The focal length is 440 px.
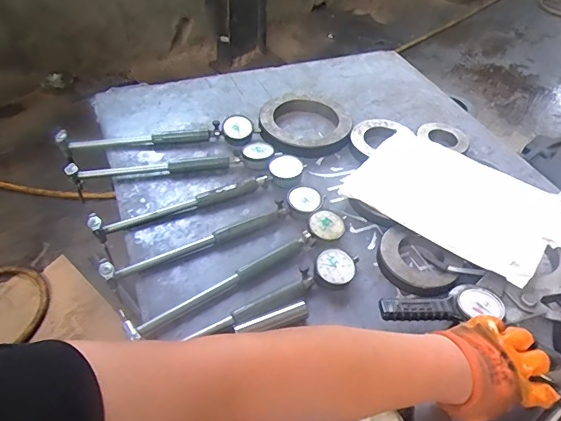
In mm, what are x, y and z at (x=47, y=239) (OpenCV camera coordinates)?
(-710, 87, 1343)

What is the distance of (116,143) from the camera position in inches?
31.43

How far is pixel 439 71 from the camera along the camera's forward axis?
1.951m

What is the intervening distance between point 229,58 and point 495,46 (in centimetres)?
131.2

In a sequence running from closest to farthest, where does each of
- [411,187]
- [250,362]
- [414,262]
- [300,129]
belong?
[250,362] < [414,262] < [411,187] < [300,129]

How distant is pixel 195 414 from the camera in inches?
10.31

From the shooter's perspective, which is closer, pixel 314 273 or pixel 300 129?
pixel 314 273

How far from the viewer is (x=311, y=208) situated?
0.675m

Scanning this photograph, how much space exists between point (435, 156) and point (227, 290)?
43.6 cm

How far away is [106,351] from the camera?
10.60 inches

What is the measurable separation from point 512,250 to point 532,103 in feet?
4.880

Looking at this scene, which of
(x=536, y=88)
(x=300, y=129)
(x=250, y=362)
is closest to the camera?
(x=250, y=362)

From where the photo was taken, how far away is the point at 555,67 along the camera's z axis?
205.2 cm

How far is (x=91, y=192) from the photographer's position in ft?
4.432

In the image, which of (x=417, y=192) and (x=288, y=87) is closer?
(x=417, y=192)

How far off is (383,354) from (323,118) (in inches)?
22.82

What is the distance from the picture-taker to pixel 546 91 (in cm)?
188.5

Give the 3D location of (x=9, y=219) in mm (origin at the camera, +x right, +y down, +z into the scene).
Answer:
(-865, 30, 1408)

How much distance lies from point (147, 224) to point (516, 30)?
2.333 m

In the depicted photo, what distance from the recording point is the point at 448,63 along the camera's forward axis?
2.006 m

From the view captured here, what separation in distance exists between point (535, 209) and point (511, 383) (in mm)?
332

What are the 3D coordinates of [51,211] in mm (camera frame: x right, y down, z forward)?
(-719, 2, 1389)
